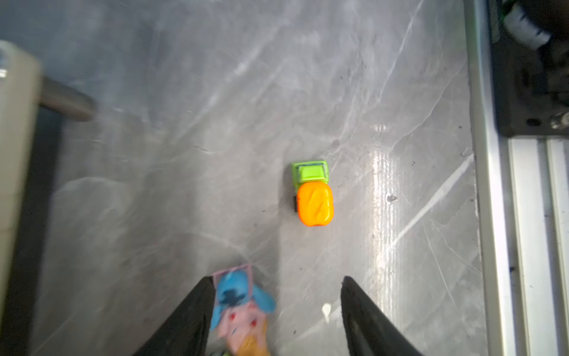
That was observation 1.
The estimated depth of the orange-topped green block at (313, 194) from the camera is 141 mm.
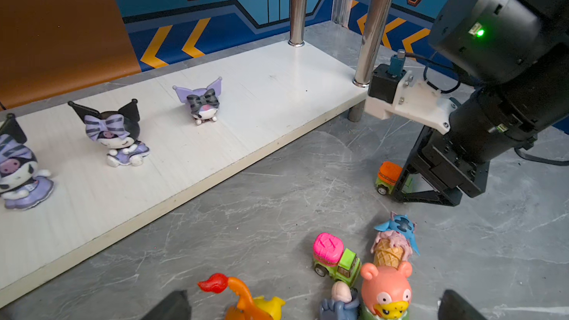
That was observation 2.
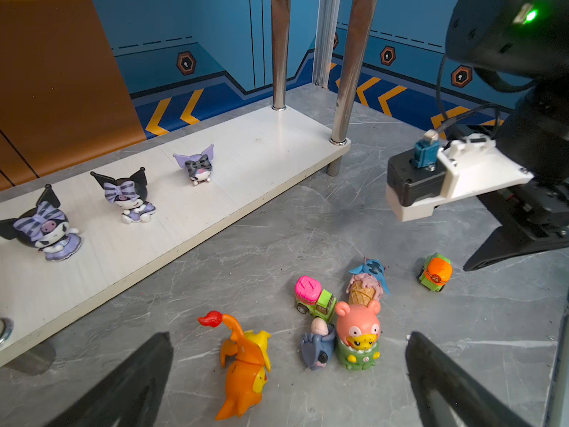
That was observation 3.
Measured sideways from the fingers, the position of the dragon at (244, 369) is 38 mm left.
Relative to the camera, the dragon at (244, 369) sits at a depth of 214 mm.
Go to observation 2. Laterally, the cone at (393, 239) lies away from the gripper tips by 84 mm right.
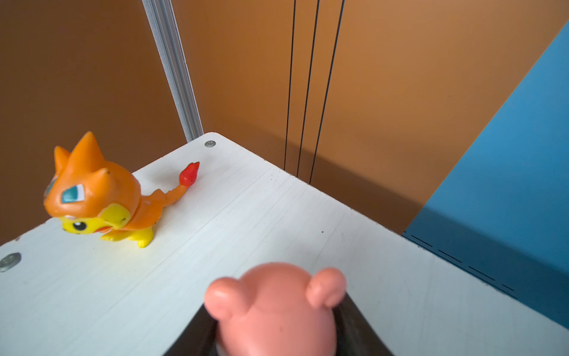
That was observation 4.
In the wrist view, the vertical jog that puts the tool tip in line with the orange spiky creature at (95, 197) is 32 mm up.
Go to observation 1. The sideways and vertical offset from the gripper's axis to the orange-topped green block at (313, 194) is 27 mm right and 12 mm up.
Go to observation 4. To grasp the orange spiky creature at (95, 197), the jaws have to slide left.
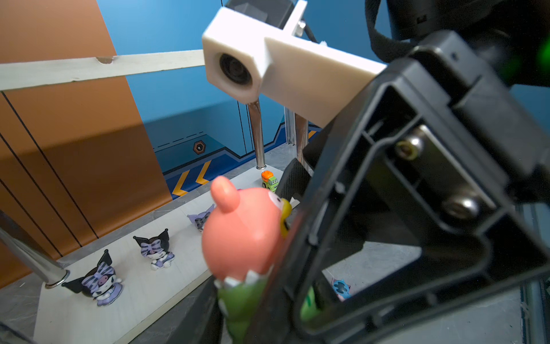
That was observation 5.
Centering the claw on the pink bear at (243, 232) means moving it 8 mm left and 38 mm up.
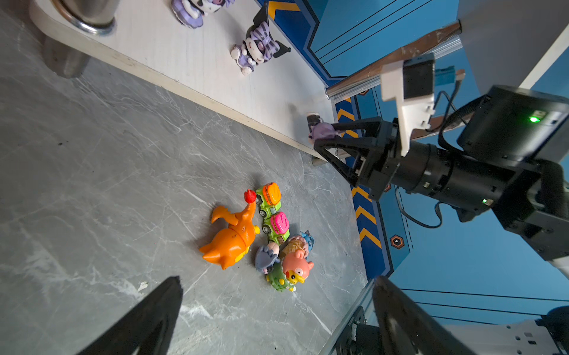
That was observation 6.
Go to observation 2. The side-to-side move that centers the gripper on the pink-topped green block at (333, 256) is 22 mm right.
